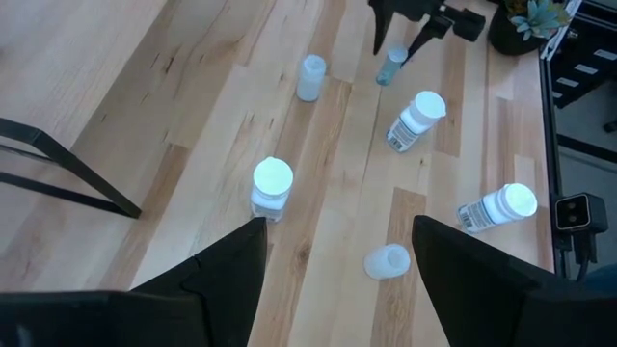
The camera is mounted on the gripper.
Relative to the small pale bottle located at (397, 52), is a rightward gripper move in the camera view a move away from or toward it?
toward
From the camera's view, which of right or left makes the statement 'the white bottle located at (425, 111) lies to the ___ of the cap located at (273, 173)' true?
right
From this camera angle, which side of the small pale bottle located at (397, 52) should you search to find the cap located at (273, 173): right or left?
left
If the column index for the labelled bottle located at (313, 64) were accidentally copied from the white bottle located at (425, 111), would it be too large or too small, with columns numbered left to right?
too large
